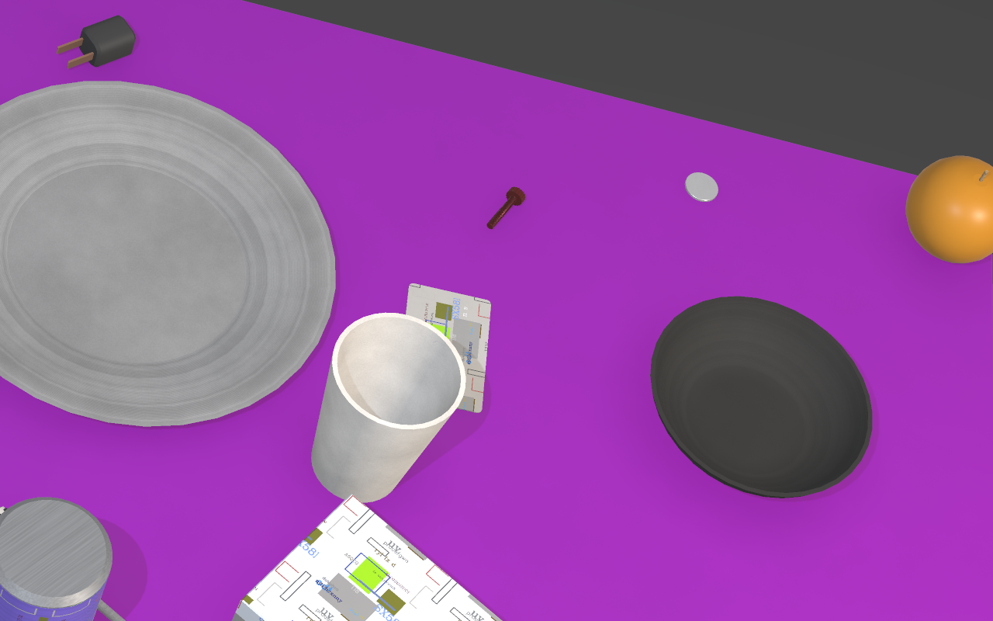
Operator: what's the real distance the plate near column 153, row 255 to the bowl near column 760, row 397
Answer in cm.
Robot: 40 cm.
Operator: What's the depth to the plate near column 153, row 255? Answer in cm.
Robot: 179 cm.
Operator: What's the distance to pixel column 970, row 127 from the camera position? Answer in cm.
Robot: 304 cm.
Operator: Guess how far the bowl near column 760, row 397 is from the lens. Answer in cm.
Robot: 186 cm.
Operator: Compute the depth of the plug near column 102, row 43 in camera coordinates. Answer in cm.
Robot: 185 cm.
Operator: Is pixel column 651, row 293 nearer to the camera than pixel column 242, row 613, or the other way round?
Robot: Pixel column 242, row 613.
Operator: How much is the distance from the plug near column 102, row 43 to pixel column 970, row 127? Answer in cm.
Robot: 141 cm.
Operator: Has the coin near column 701, row 187 got more than 130 cm of space between it and the camera?
Robot: Yep.
